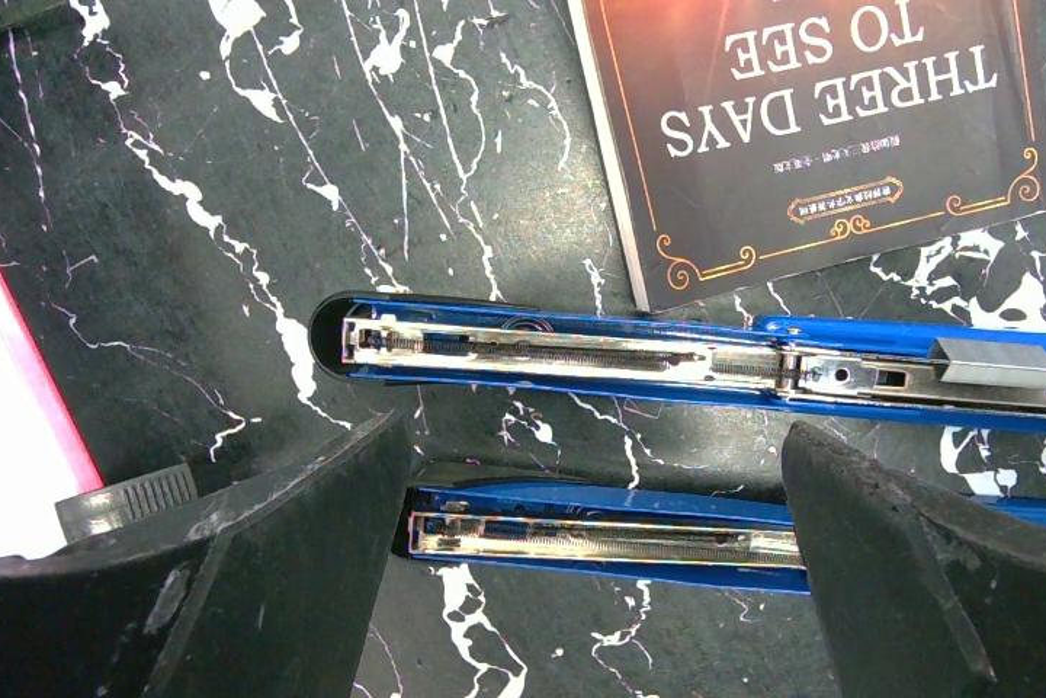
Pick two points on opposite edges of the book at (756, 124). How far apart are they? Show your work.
Actual span ~ 14.4 cm
Edge pixels: (603, 157), (1039, 64)
Span in pixels = sqrt((1039 - 603)**2 + (157 - 64)**2) = 446 px
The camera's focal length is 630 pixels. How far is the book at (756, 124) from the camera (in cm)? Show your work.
Depth = focal length * actual span / span in pixels = 630 * 14.4 / 446 = 20.3 cm
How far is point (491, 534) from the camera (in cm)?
19.2
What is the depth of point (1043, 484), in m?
0.228
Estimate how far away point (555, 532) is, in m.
0.194
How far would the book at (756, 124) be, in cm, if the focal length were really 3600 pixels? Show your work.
Depth = focal length * actual span / span in pixels = 3600 * 14.4 / 446 = 116.2 cm
